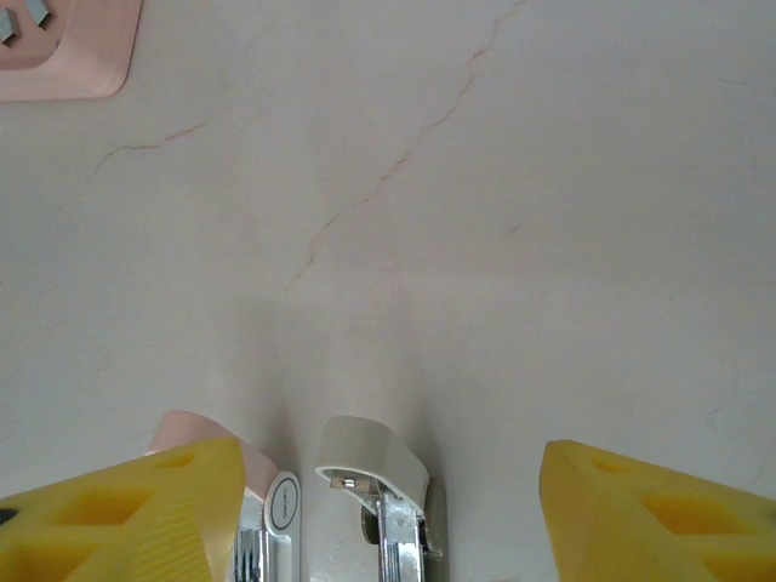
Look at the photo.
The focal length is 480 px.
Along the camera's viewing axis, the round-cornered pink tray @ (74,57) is 25.4 centimetres out.
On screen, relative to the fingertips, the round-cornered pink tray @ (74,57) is higher.
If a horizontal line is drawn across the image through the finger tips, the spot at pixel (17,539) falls below it.
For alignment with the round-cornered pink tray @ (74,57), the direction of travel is left.
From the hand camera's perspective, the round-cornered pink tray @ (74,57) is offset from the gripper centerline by 7.0 centimetres up.
